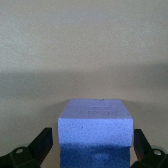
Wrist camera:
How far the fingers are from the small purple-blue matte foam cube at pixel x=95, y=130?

My estimate: 2.5 inches.

